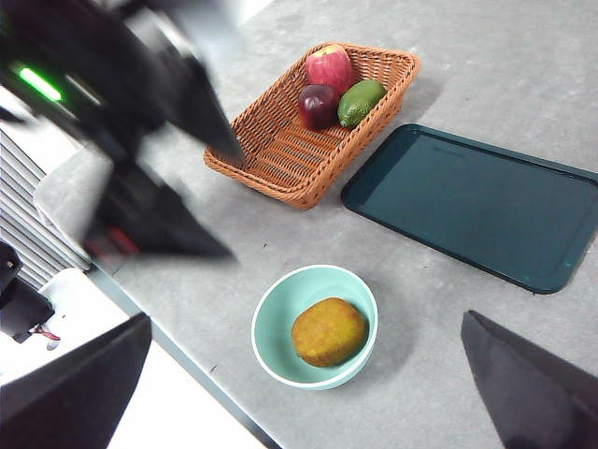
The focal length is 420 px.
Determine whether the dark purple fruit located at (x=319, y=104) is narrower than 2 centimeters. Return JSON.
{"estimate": false}

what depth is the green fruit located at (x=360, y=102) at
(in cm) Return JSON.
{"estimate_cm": 55.9}

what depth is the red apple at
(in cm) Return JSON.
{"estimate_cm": 60.4}

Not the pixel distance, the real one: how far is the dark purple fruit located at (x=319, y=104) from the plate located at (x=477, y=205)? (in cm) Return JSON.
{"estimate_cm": 24.9}

